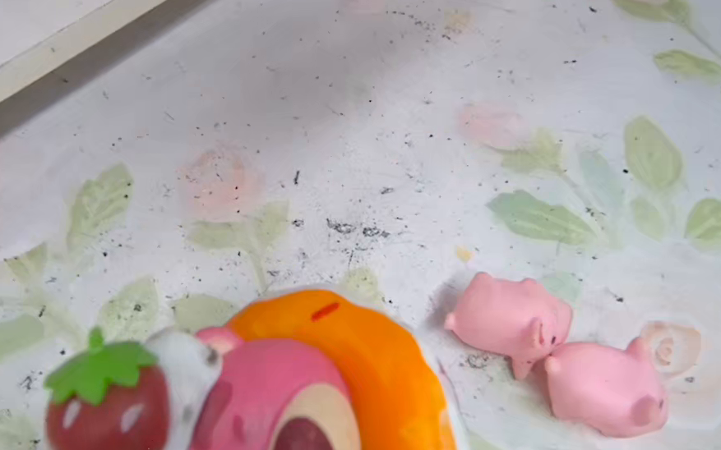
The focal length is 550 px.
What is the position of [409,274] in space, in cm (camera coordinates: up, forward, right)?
(-2.2, 27.2, 2.2)

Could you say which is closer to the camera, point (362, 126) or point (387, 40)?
point (362, 126)

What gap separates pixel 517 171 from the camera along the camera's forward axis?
31.4 centimetres

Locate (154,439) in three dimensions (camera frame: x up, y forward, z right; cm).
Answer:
(-2.4, 6.6, -2.5)

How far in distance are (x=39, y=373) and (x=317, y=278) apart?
128 mm

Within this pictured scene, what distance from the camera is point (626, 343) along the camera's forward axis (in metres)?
0.265

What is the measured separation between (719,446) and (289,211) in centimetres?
20.6

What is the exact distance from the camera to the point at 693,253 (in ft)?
0.972

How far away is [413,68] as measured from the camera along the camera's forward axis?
1.151 ft

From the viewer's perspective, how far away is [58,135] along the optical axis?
0.960ft

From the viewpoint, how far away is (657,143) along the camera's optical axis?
1.102ft

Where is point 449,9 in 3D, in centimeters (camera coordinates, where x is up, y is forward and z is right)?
(14.0, 38.8, 5.8)

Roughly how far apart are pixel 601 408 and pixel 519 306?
0.150 feet

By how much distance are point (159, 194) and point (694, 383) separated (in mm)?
261

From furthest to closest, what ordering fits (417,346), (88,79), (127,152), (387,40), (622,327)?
(387,40) > (88,79) > (127,152) > (622,327) > (417,346)

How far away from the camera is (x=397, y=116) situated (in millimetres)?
327

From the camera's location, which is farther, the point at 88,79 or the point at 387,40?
the point at 387,40

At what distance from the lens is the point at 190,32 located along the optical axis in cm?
35.1

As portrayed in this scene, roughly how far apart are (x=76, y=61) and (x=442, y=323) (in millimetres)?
263

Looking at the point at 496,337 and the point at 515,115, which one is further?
the point at 515,115

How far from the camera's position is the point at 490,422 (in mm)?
238

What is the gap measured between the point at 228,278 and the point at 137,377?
7.73 inches

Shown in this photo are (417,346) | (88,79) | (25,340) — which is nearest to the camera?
(417,346)
